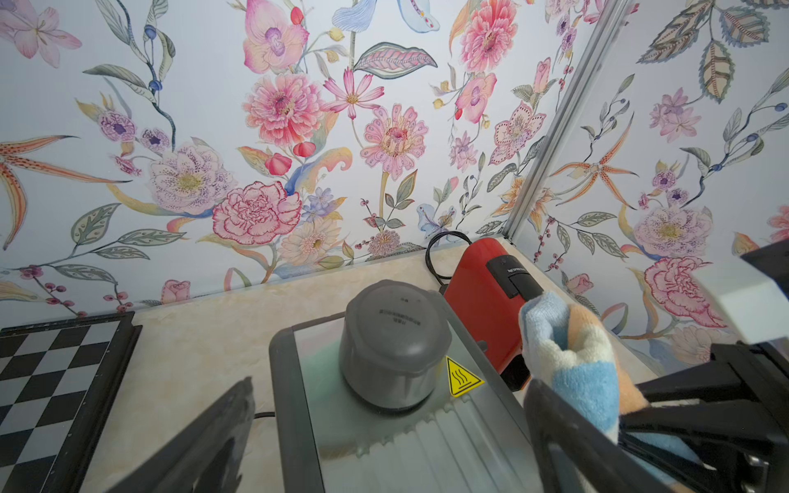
Where does the yellow hazard sign seen at 464,381 sit, left or right, with respect to the gripper? Tell me briefly. Right, judging by the image.
How much space is there between your fingertips and the dark round lid seen at 398,329 (mm)? Tell me briefly. Approximately 76 mm.
Guess how far the yellow hazard sign seen at 464,381 is from the lens. Measure in mm. Tell me briefly. It's about 207 mm away.
